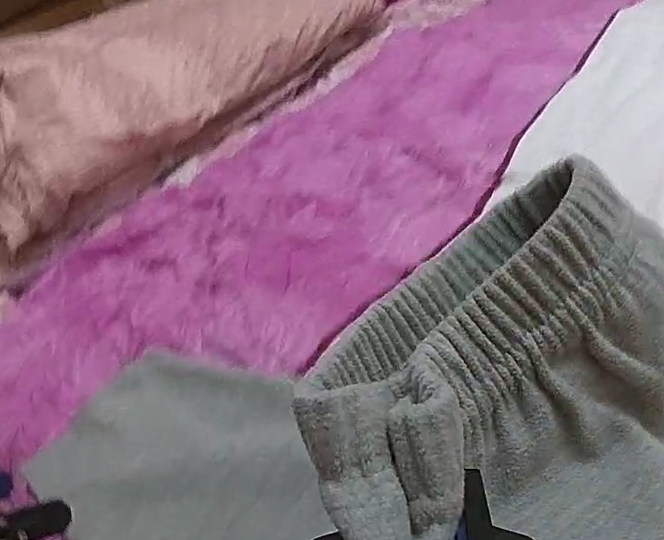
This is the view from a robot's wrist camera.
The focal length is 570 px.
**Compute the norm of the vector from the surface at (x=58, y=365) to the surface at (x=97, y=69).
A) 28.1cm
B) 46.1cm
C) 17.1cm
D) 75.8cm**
B

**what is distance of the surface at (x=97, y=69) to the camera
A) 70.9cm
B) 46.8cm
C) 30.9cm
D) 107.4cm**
A

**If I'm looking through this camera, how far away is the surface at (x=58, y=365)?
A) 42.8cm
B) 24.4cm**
A

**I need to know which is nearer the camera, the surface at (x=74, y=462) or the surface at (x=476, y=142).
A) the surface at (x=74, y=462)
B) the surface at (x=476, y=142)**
A

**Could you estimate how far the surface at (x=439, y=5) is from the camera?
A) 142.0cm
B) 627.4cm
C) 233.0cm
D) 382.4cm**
A

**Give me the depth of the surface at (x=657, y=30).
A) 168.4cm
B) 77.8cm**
B

